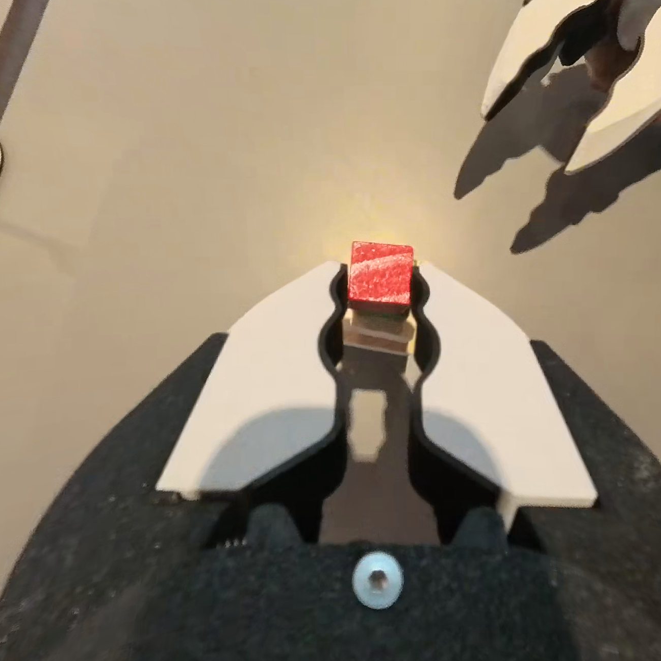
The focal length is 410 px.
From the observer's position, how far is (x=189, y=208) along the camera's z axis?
301 mm

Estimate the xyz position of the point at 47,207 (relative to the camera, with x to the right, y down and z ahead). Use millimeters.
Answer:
(-193, -88, 309)

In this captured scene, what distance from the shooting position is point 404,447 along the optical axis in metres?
0.276

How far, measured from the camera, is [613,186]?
27.4cm

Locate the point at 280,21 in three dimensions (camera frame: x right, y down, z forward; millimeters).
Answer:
(-36, -240, 305)

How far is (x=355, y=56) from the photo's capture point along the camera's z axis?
0.298 metres

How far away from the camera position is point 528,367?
8.3cm

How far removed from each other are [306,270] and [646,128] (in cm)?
28.2

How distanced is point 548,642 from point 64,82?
408 mm

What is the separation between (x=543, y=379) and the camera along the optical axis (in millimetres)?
80

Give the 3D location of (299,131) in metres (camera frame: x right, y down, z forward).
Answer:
(-0.020, -0.149, 0.298)

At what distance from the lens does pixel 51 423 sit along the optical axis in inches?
11.71

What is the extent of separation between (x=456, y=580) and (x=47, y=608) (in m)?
0.049

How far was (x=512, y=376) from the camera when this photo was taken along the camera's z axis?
0.081m

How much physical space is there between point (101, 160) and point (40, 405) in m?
0.171

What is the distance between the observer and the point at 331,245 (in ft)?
0.951

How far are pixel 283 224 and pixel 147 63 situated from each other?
0.531ft
